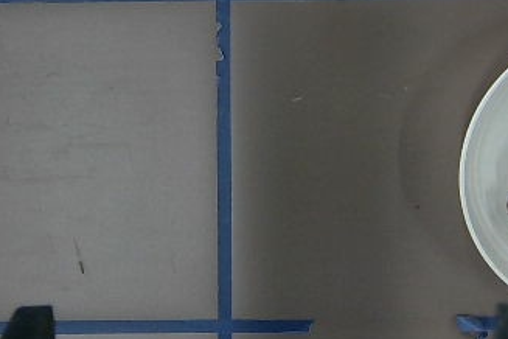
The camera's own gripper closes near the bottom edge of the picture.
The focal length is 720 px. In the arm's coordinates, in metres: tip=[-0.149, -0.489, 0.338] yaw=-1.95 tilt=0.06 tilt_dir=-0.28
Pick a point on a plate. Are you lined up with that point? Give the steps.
Plate: at (496, 157)
Where the gripper would land: (237, 119)
Error right in the picture ≈ 0.178 m
Error up in the picture ≈ -0.028 m
Picture right, in the arm's axes = (cos(yaw), sin(yaw)) = (cos(-1.95), sin(-1.95)) = (-0.370, -0.929)
Picture up, in the arm's axes = (-sin(yaw), cos(yaw)) = (0.929, -0.370)
Move = error right × picture right + error up × picture up = 0.178 × (-0.370, -0.929) + (-0.028) × (0.929, -0.370) = (-0.092, -0.155) m
New position = tip + move = (-0.149, -0.489) + (-0.092, -0.155) = (-0.241, -0.644) m
Length of the move = √((-0.092)² + (-0.155)²) = 0.180 m
Lined up (within 0.02 m)? 0.180 ≥ 0.02, so no
